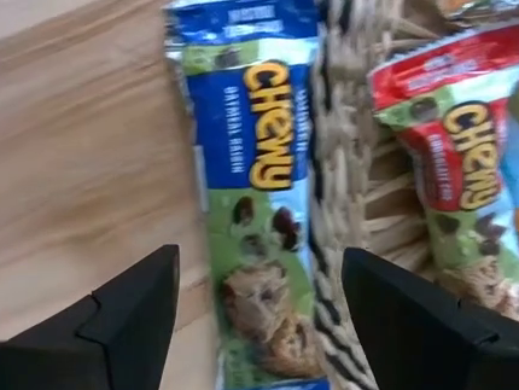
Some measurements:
What's the approach distance from the fingertips to the blue granola bar wrapper located at (243, 44)? -> about 1.1 centimetres
Estimate the sideways and vertical offset of the blue granola bar wrapper located at (243, 44) from the gripper's line of sight. -> left 0.8 centimetres and up 5.8 centimetres
